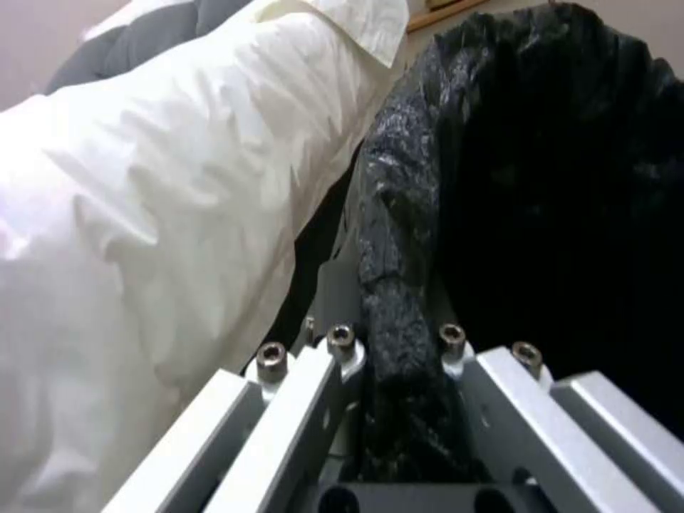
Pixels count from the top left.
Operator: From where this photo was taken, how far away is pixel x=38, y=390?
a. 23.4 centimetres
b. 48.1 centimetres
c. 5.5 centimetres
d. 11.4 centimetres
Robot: a.
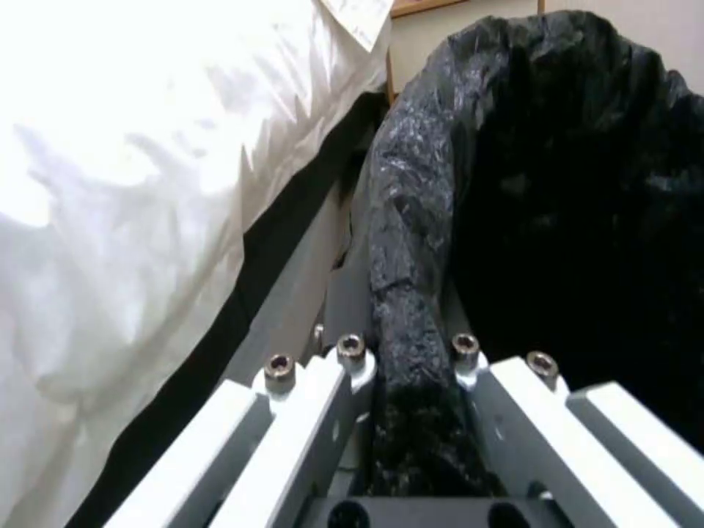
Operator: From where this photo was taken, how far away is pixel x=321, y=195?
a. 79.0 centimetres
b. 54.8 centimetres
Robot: a.
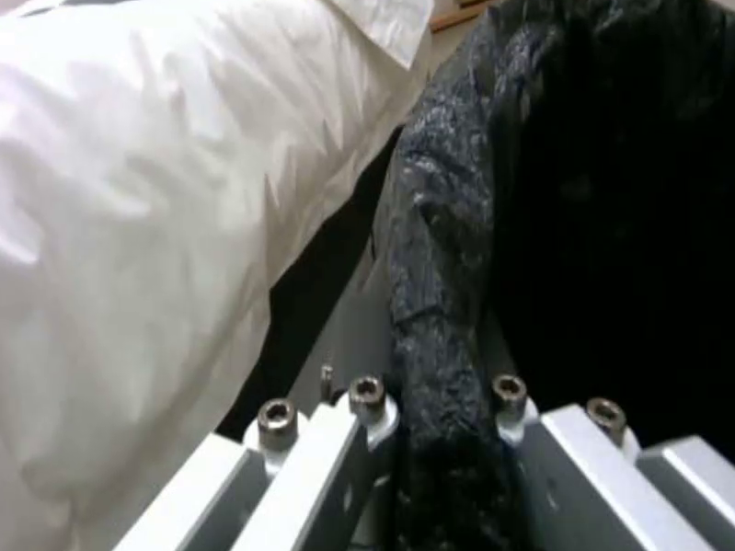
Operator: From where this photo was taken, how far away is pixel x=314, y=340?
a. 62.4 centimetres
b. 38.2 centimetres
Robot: a.
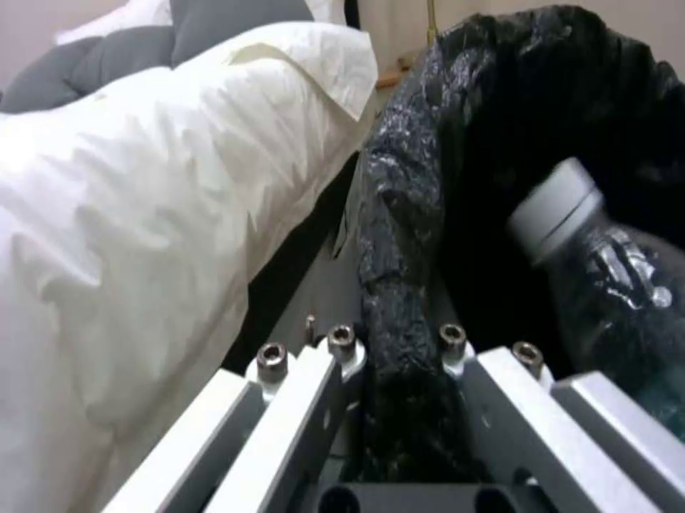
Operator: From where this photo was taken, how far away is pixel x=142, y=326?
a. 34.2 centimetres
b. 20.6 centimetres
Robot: a.
